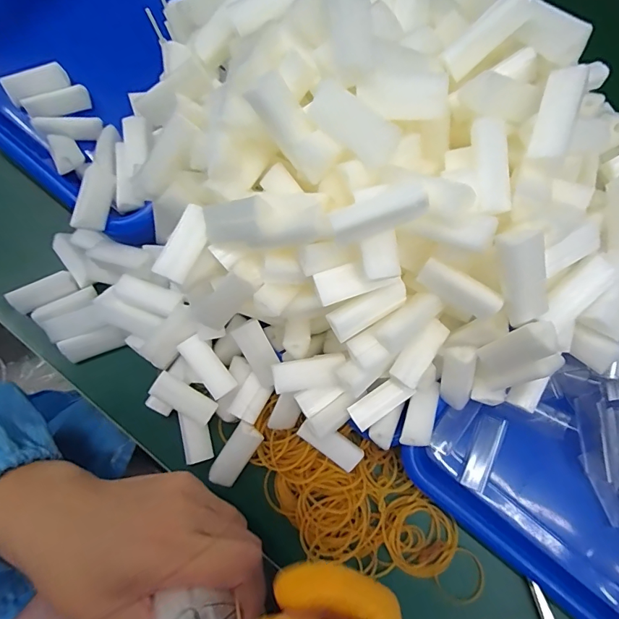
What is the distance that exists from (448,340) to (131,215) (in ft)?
0.771

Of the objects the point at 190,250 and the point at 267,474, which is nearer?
the point at 190,250

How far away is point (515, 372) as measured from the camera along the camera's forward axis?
0.226 meters

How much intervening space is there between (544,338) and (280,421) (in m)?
0.172

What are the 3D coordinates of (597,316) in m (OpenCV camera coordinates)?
(0.158, 0.004, 0.213)

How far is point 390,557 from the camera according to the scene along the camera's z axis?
0.276m

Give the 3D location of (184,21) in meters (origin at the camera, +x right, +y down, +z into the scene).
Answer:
(-0.077, -0.182, 0.278)

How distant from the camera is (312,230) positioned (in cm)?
20.1

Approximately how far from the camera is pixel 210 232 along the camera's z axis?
0.233 metres

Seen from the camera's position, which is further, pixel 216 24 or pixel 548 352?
pixel 216 24

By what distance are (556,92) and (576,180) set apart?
5.2cm

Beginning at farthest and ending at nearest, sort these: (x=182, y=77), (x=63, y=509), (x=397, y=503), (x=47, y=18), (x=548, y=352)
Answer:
(x=47, y=18) > (x=397, y=503) > (x=182, y=77) > (x=63, y=509) > (x=548, y=352)

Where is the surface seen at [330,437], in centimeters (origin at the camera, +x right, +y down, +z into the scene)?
(1.5, 8.6, 27.1)

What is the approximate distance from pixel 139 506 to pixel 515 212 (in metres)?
0.250

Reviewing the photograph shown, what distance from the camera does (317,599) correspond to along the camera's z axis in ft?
0.522

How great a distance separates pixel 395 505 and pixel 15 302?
325 mm

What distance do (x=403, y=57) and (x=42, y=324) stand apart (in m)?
0.306

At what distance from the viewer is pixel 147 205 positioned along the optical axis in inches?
12.05

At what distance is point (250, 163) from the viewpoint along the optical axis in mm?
232

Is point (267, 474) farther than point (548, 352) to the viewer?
Yes

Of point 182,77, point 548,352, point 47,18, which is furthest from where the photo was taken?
point 47,18

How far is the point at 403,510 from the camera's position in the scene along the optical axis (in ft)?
0.931

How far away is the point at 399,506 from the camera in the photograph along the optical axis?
0.284 m
